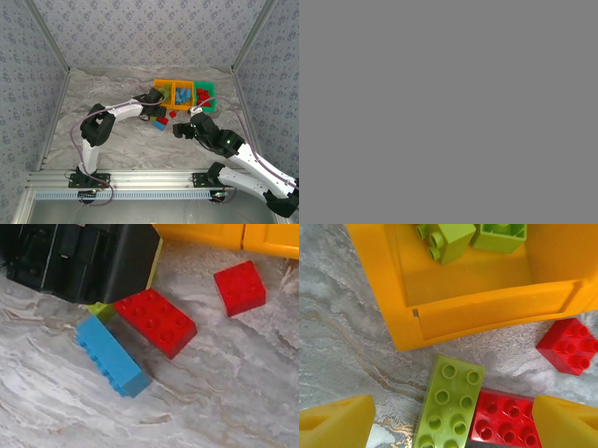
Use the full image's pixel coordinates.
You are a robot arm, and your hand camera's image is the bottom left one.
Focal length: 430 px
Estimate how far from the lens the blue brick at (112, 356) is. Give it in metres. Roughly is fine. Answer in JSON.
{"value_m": 0.31}
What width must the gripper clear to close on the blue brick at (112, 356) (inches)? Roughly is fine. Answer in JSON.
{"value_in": 1}
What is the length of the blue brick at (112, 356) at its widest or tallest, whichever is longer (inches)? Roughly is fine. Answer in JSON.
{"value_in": 3}
